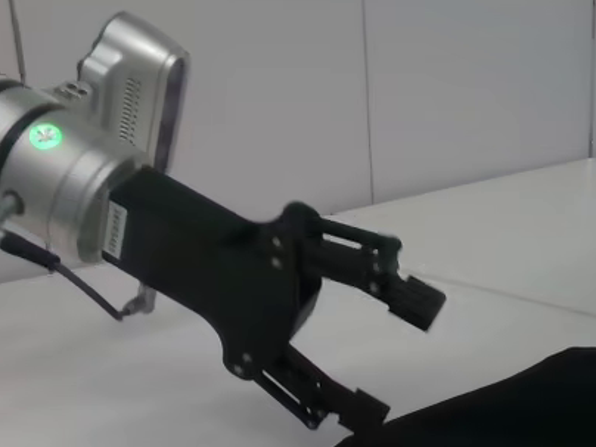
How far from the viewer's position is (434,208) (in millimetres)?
1002

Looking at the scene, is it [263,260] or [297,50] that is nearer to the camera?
[263,260]

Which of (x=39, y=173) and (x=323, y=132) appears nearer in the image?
(x=39, y=173)

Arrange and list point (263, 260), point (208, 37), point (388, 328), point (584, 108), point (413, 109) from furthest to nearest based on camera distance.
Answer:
point (584, 108), point (413, 109), point (208, 37), point (388, 328), point (263, 260)

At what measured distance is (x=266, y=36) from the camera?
94.9 cm

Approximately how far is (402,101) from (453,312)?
49.1 cm

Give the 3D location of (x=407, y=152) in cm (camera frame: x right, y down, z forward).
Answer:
(13.4, -8.7, 108.7)

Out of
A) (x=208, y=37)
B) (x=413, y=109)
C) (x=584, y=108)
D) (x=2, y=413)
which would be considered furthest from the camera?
(x=584, y=108)

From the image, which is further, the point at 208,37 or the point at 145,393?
the point at 208,37

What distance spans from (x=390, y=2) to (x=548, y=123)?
0.326m

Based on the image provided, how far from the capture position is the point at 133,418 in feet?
1.590

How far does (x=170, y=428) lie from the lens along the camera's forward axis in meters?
0.465

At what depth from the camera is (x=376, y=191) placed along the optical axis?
3.503 feet

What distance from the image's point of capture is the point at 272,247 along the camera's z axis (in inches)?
14.72

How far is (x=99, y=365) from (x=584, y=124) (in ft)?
2.974

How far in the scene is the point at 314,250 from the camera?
37.4cm

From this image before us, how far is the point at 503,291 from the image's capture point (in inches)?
26.17

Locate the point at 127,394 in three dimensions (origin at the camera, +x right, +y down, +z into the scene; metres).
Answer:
(-0.098, 0.098, 0.518)

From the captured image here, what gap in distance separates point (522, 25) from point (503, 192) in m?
0.242

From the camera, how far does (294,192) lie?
3.275ft

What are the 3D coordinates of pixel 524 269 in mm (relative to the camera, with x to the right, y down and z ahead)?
(185, 37, 723)

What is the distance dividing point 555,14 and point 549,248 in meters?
0.528

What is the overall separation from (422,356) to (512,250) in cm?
28.2
